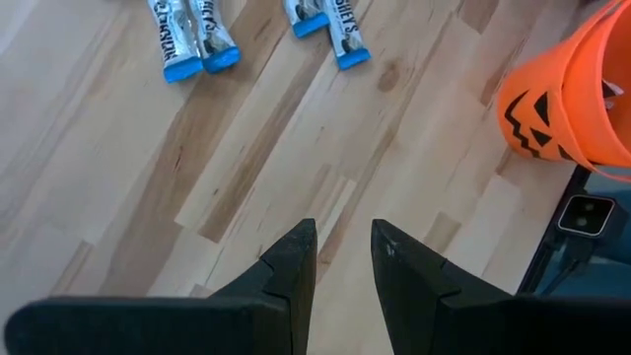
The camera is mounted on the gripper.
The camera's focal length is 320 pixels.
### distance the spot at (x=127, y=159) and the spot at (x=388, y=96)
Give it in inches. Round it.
10 inches

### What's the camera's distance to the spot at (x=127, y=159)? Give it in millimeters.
274 millimeters

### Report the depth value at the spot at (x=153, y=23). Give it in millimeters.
276 millimeters

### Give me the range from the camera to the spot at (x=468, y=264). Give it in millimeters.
348 millimeters

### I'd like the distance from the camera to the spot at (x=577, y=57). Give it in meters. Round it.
0.25 meters

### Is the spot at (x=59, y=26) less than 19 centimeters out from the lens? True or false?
false

